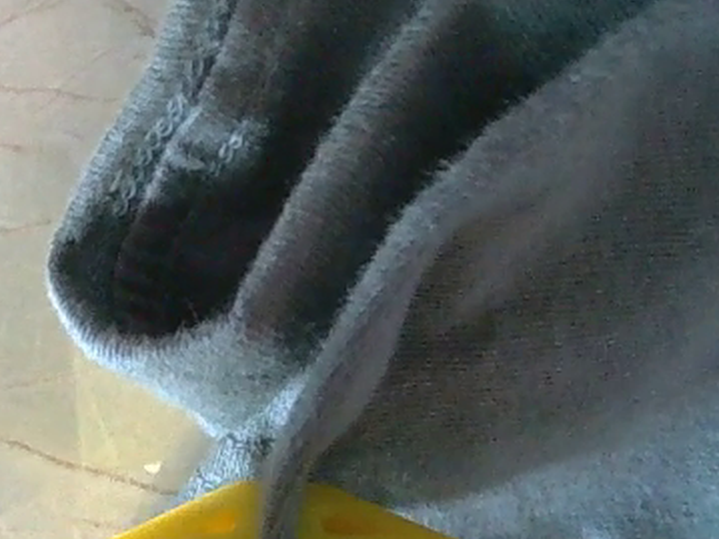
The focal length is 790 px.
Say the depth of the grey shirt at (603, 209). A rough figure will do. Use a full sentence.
The estimated depth of the grey shirt at (603, 209) from the camera is 9 cm.
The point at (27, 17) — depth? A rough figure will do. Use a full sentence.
The camera is separated from the point at (27, 17) by 8 cm.
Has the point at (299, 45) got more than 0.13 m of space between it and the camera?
no
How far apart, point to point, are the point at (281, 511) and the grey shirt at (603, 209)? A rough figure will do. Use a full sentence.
The straight-line distance between the point at (281, 511) and the grey shirt at (603, 209) is 5 cm.
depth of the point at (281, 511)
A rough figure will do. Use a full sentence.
The point at (281, 511) lies at roughly 8 cm from the camera.
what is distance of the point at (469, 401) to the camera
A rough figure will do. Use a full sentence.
The z-distance from the camera to the point at (469, 401) is 10 cm.
